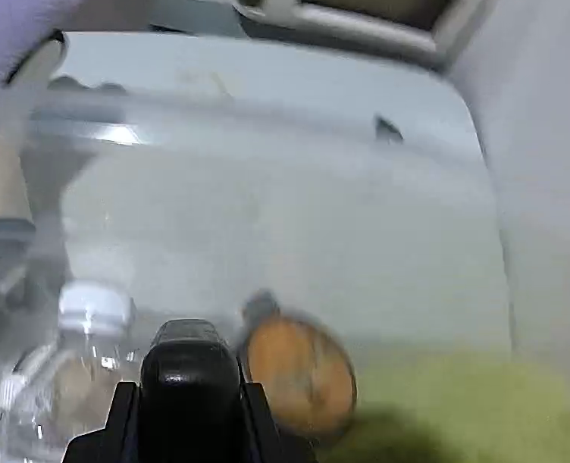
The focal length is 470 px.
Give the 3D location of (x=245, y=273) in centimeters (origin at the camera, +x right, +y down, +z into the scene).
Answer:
(-2.7, 2.9, 31.4)

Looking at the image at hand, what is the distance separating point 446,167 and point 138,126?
0.261 metres

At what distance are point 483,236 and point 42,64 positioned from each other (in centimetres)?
35.8

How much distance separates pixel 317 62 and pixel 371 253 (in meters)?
0.185

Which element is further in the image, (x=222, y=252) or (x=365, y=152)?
(x=365, y=152)

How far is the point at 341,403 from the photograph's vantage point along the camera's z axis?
0.182 metres

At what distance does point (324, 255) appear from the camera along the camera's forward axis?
333 millimetres

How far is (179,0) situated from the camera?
15.88 inches

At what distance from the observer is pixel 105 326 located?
0.170 metres

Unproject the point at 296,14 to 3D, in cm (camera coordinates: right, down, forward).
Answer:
(1.8, -20.3, 40.8)

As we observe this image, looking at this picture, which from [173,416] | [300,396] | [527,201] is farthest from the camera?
[527,201]

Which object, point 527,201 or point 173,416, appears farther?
point 527,201

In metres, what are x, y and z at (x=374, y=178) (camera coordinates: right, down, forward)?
(0.072, -0.043, 0.370)

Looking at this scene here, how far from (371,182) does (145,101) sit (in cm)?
19.0

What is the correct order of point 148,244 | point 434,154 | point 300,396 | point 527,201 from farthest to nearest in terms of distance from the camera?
1. point 434,154
2. point 527,201
3. point 148,244
4. point 300,396

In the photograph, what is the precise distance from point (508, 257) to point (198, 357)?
13.73 inches

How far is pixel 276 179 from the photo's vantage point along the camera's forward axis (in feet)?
1.146

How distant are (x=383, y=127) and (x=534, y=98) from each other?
0.139 m

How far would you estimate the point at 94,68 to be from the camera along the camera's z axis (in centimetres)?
35.6

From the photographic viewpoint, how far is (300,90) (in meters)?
0.391

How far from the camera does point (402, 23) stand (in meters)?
0.430

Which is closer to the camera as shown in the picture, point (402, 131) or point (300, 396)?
point (300, 396)

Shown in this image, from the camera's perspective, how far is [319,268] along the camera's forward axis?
328 mm
